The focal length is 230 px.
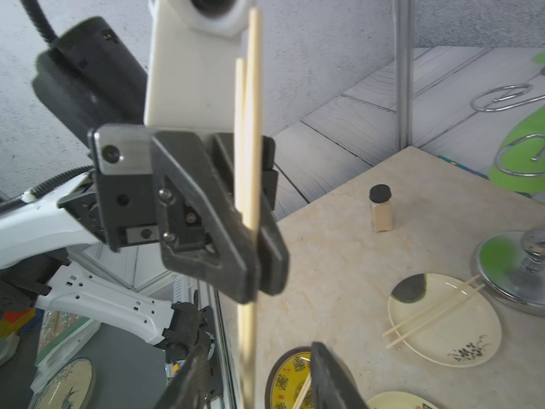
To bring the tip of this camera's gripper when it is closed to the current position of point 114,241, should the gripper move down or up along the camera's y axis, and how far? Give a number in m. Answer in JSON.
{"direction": "up", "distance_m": 0.037}

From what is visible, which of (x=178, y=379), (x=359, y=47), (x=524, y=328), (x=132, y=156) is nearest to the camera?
(x=178, y=379)

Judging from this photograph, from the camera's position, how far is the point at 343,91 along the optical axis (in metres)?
0.631

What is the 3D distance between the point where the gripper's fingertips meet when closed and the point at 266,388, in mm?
406

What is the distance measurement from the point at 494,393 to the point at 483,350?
51mm

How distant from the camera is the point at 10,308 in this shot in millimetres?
271

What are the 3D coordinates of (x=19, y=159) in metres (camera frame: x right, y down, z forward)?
(-0.545, -0.091, 0.469)

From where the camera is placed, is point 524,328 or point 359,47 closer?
point 524,328

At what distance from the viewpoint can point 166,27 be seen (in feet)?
0.328

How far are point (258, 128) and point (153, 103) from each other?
0.060 meters

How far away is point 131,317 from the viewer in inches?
14.32

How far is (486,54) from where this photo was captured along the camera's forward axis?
503 millimetres

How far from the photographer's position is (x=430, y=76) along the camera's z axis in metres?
0.612

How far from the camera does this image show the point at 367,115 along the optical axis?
685 mm

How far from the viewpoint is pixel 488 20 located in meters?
0.480

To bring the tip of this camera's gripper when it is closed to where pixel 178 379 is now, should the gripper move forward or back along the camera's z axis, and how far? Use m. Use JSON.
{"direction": "back", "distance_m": 0.023}

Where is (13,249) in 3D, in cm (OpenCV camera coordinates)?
(-28.9, 4.6, 23.8)

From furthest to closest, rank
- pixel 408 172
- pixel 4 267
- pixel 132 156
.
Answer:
pixel 408 172, pixel 4 267, pixel 132 156

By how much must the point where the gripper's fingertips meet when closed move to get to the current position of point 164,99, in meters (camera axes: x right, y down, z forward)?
(-0.046, -0.100, 0.013)

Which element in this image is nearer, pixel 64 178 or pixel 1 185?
pixel 64 178

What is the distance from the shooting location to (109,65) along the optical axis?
0.140 meters

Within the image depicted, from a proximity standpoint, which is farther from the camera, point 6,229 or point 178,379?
point 6,229

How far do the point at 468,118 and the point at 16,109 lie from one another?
971 mm

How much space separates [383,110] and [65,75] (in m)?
0.735

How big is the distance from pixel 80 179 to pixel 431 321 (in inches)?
21.15

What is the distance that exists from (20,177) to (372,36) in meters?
0.869

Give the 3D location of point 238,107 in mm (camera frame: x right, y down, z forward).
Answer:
(-12, -31, 80)
